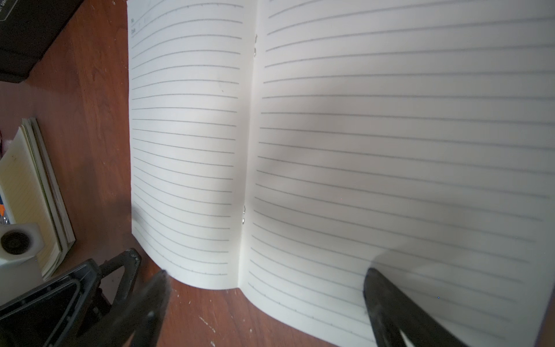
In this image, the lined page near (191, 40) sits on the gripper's left.
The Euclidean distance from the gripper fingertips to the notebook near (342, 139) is 8 cm.
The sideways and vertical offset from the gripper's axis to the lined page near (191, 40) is 5 cm to the left and 10 cm up.
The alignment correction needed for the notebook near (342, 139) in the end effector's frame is 4 cm to the right and 6 cm up.
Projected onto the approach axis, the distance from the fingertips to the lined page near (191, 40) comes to 9 cm.
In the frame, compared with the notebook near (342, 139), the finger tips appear lower.
